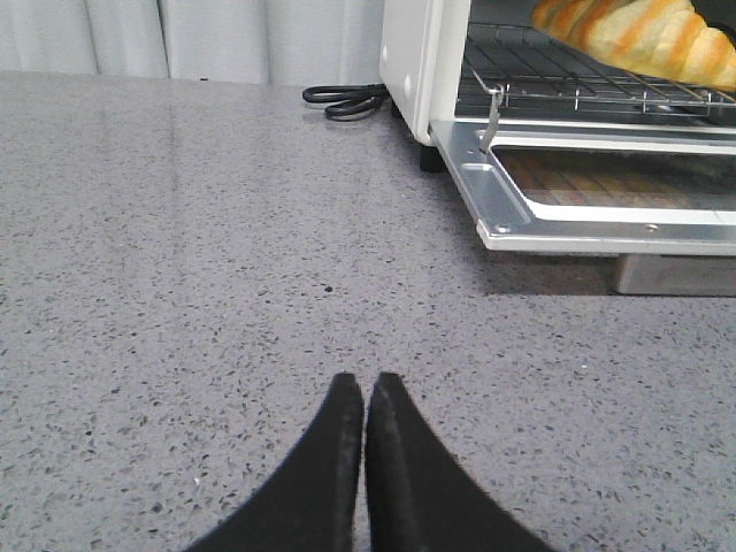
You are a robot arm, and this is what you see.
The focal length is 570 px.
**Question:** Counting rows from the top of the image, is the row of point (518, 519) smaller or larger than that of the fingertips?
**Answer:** larger

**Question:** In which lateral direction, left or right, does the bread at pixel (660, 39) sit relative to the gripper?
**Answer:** right

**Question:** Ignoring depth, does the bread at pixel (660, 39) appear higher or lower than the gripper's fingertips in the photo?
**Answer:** higher

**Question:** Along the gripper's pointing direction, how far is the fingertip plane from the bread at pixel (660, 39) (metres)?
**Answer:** 0.296

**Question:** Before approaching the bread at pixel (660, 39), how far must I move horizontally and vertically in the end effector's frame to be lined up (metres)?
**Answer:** 0.194 to the right, 0.071 up

